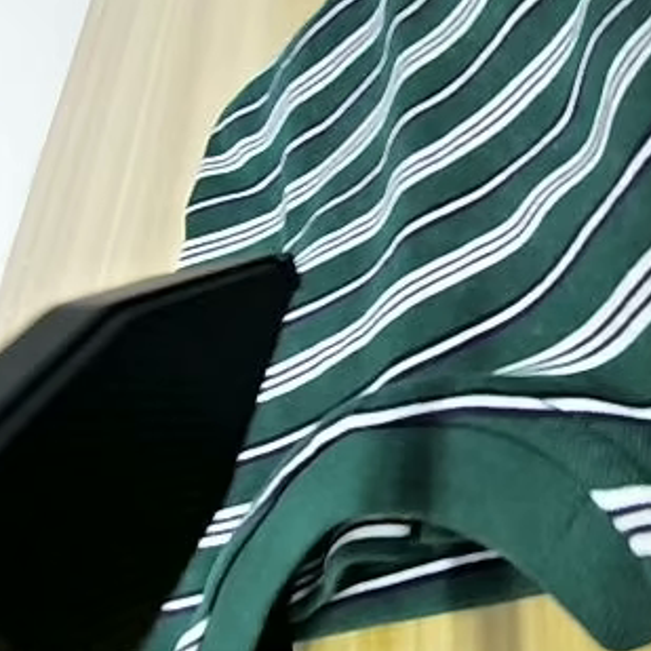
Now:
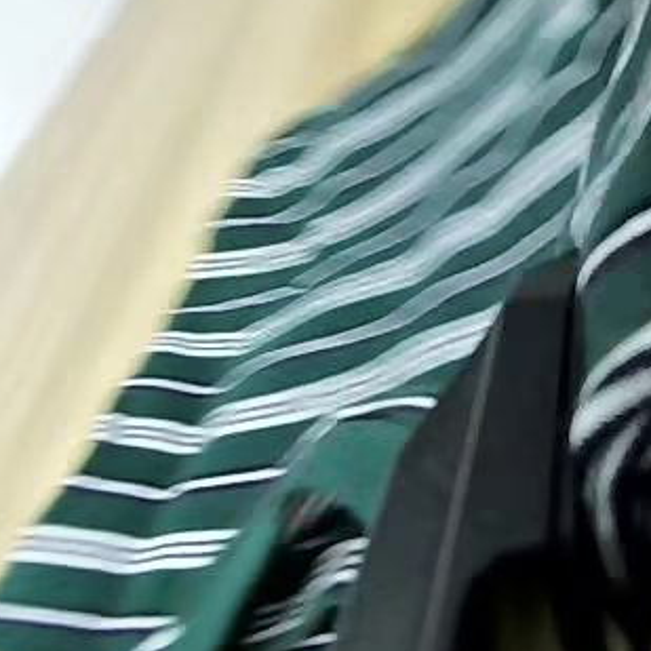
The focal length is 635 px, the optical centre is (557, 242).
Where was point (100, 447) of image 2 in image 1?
hidden
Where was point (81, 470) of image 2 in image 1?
hidden
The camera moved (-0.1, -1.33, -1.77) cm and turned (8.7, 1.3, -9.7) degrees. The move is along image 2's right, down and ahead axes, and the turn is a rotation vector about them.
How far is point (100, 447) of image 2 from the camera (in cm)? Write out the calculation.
Same point in image 1: hidden, so can't triangulate
Estimated depth: about 22.8 cm
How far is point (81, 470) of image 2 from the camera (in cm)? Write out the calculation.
Same point in image 1: hidden, so can't triangulate
Estimated depth: about 22.4 cm
